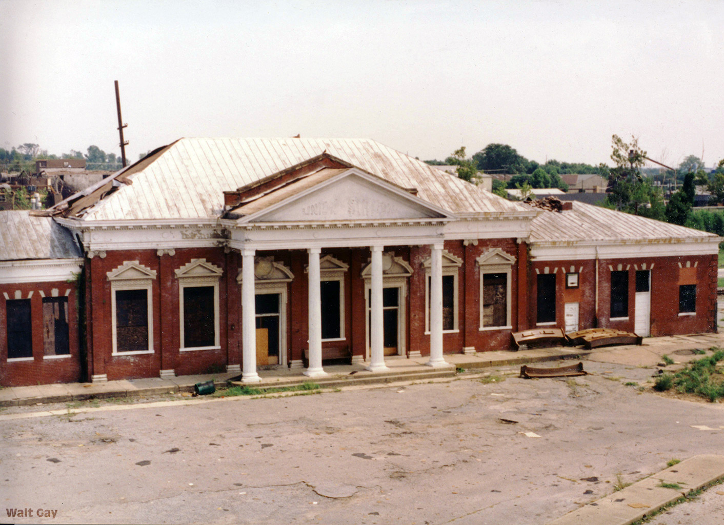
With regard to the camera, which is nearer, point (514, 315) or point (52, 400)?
point (52, 400)

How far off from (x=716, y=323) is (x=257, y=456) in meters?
23.5

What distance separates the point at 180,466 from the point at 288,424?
408 centimetres

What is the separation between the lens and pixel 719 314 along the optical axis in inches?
1591

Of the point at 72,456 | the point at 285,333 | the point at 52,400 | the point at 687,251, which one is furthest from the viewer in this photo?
the point at 687,251

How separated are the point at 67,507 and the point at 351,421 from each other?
806 centimetres

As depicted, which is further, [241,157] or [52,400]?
[241,157]

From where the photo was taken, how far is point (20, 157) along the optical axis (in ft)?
240

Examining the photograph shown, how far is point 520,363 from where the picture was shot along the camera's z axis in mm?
27688

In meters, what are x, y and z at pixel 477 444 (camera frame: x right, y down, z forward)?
(2.58, 4.07, 18.27)

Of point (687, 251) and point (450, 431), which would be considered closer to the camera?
point (450, 431)

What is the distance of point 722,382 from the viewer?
24.0 m

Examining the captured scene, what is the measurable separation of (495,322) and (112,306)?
13.2 metres

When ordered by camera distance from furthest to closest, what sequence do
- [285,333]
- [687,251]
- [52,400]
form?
1. [687,251]
2. [285,333]
3. [52,400]

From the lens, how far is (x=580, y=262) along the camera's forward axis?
3070 cm

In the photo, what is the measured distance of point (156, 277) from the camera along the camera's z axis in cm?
2419

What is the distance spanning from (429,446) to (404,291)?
9.68 metres

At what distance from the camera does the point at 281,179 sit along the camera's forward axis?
85.0 feet

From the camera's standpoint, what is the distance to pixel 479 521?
1349 cm

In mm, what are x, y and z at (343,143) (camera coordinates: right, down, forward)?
(-658, -4310, 29609)

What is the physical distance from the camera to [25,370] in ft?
76.2

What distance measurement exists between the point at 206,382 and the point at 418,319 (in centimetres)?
782

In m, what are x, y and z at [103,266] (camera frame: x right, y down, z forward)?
(-7.44, 0.11, 23.56)
